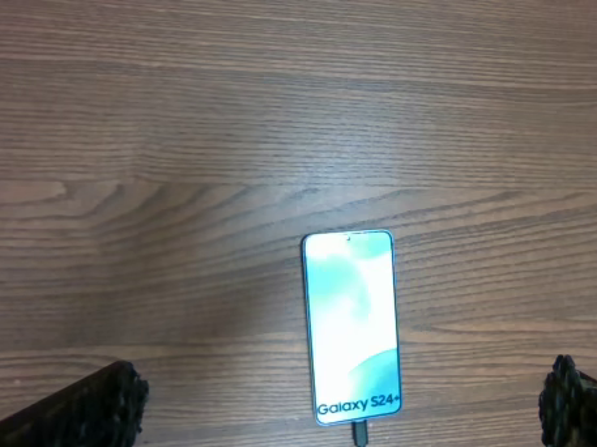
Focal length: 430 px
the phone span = 15.6 centimeters
